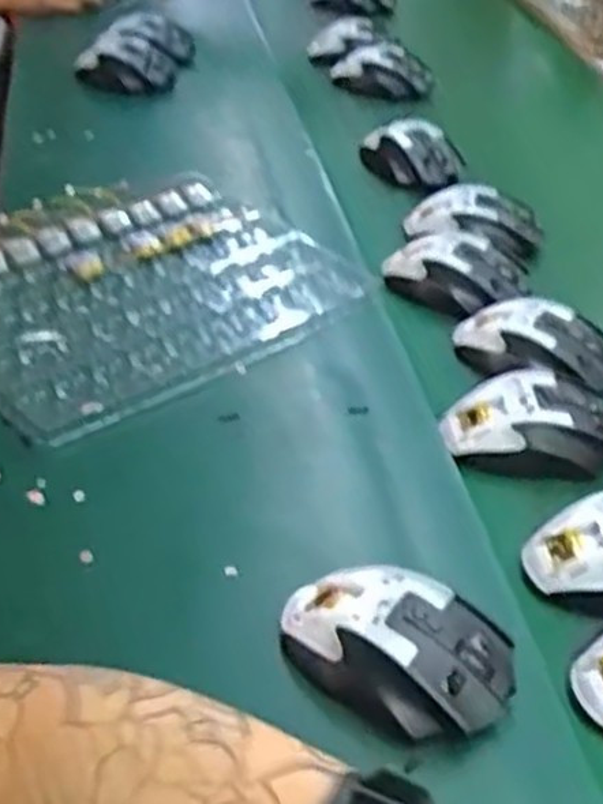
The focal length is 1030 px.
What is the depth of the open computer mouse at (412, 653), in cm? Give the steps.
Edges: (300, 587), (505, 712)
Physical size ≈ 11.9 cm
Apparent size = sqrt((505 - 300)^2 + (712 - 587)^2) = 240 px
Distance = focal length * physical size / apparent size = 1030 * 11.9 / 240 = 51.1 cm
